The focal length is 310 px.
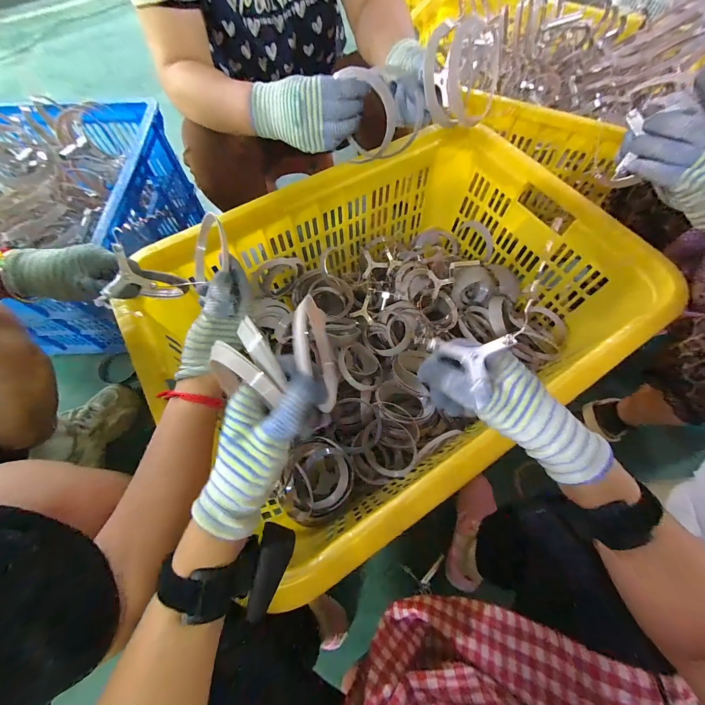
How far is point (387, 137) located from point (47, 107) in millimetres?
840

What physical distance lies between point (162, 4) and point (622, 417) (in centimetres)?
115.8

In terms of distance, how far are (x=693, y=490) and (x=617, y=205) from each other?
56.2 cm

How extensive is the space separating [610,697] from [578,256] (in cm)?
66.0

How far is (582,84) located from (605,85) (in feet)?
0.167

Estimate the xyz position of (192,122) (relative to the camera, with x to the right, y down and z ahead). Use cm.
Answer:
(-29.8, -42.9, 57.2)

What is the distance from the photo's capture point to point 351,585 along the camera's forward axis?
0.626 metres

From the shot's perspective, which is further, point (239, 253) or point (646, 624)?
point (239, 253)

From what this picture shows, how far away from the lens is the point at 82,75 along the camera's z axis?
1.623 meters

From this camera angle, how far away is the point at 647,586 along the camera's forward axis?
26.9cm

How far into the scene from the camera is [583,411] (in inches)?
29.22

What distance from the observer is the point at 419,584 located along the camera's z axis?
2.134 ft

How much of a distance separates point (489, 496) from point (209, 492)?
616mm

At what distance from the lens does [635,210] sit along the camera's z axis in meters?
0.611

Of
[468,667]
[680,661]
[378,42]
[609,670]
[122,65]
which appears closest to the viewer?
[680,661]

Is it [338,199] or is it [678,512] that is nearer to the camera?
[678,512]

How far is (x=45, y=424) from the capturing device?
563 millimetres

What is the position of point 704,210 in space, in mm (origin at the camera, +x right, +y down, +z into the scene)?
(391, -158, 341)

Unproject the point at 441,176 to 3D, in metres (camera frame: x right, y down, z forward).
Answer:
(0.223, -0.443, 0.772)

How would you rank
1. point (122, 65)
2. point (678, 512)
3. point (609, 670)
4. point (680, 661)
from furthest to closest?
point (122, 65) > point (678, 512) > point (609, 670) > point (680, 661)

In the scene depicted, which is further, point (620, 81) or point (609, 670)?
point (620, 81)

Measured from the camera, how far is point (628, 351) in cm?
45.4

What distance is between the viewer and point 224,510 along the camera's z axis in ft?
0.751
